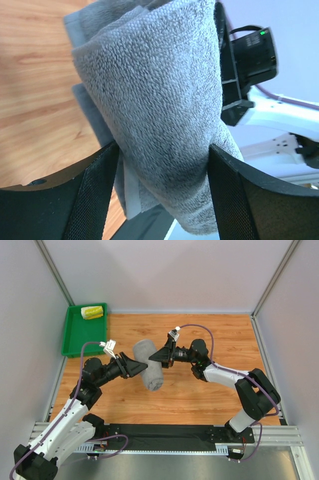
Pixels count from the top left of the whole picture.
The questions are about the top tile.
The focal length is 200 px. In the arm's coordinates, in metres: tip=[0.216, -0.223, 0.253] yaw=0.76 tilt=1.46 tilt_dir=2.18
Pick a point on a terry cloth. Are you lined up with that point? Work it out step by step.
Terry cloth: at (154, 100)
Going straight down, the gripper lands at: (161, 148)
Offset right in the image ≈ -0.048 m
Offset up in the image ≈ 0.002 m
Image right, in the arm's axes = (cos(yaw), sin(yaw)) = (cos(0.76), sin(0.76)) = (0.725, 0.689)
Image up, in the arm's axes = (-sin(yaw), cos(yaw)) = (-0.689, 0.725)
Move = offset right * image right + offset up * image up = -0.048 * (0.725, 0.689) + 0.002 * (-0.689, 0.725) = (-0.036, -0.032) m
Goal = tip + move = (0.216, -0.223) + (-0.036, -0.032) = (0.180, -0.255) m
Distance to move = sqrt((-0.036)^2 + (-0.032)^2) = 0.048 m
Lined up (within 0.02 m)? 0.048 >= 0.02, so no
